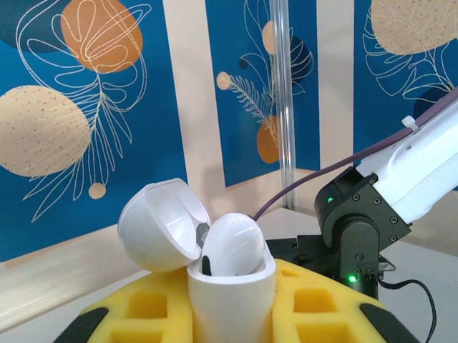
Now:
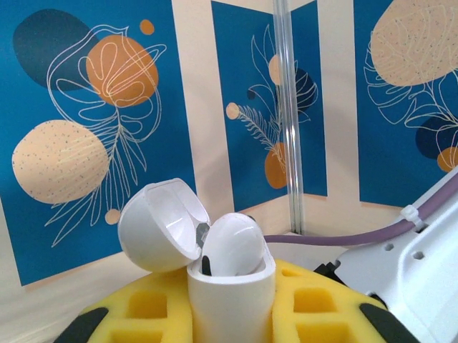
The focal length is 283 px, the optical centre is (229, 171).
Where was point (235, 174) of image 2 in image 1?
[225, 148]
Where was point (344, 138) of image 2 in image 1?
[339, 111]
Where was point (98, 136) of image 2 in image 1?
[78, 105]
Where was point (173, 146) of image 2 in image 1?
[160, 117]
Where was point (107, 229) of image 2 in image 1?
[91, 203]
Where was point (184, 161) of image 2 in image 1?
[172, 133]
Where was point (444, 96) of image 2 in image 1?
[446, 65]
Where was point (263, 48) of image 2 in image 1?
[257, 13]
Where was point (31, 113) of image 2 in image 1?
[0, 77]
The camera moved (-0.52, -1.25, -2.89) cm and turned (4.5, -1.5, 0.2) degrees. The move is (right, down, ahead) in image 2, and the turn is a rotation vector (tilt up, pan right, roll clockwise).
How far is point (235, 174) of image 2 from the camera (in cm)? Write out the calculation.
In image 1: (225, 148)
Lens distortion: small
With the camera's turn undone = (225, 148) rotated by (-4.5, 1.5, -0.2) degrees = (232, 170)
Shift in y = 170 - 174 = -4 px, too small to triangulate
Depth ~ 86.3 cm
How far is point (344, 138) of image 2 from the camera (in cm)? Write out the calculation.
In image 1: (339, 111)
Lens distortion: small
With the camera's turn undone = (339, 111) rotated by (-4.5, 1.5, -0.2) degrees = (346, 133)
Shift in y = 133 - 138 = -5 px, too small to triangulate
Depth ~ 85.5 cm
